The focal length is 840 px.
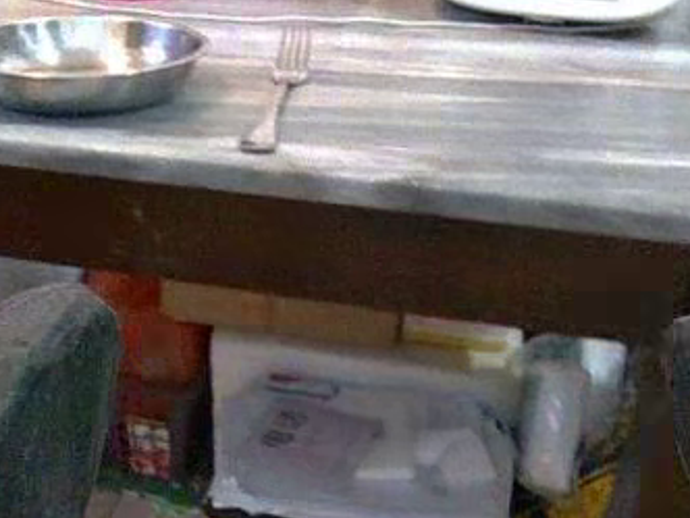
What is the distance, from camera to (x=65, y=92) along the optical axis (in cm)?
45.6

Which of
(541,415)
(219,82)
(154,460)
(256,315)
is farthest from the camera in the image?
(154,460)

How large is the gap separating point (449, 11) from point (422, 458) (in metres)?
0.47

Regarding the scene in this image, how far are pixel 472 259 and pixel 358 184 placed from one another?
0.08 meters

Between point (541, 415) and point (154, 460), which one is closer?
point (541, 415)

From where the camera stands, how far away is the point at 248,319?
1.06 meters

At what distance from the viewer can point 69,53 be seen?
1.854ft

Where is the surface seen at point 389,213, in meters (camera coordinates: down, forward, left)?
(-0.024, 0.444, -0.023)

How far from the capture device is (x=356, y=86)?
0.58m

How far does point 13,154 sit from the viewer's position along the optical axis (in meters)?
0.45

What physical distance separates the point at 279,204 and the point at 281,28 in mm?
318

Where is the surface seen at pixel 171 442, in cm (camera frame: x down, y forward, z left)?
(26.0, 117.5, 24.7)

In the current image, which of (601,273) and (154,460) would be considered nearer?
(601,273)

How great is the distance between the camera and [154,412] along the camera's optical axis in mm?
1156

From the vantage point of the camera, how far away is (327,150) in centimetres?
46.2

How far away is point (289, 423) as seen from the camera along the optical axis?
3.155 feet

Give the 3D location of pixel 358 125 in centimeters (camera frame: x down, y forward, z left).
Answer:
(-7.9, 50.1, -0.8)

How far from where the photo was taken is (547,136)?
0.50 m

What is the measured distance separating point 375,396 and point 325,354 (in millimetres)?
81

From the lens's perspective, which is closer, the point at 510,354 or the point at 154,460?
the point at 510,354

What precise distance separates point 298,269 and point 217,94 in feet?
0.44

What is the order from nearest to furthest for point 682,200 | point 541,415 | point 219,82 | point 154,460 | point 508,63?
point 682,200 → point 219,82 → point 508,63 → point 541,415 → point 154,460
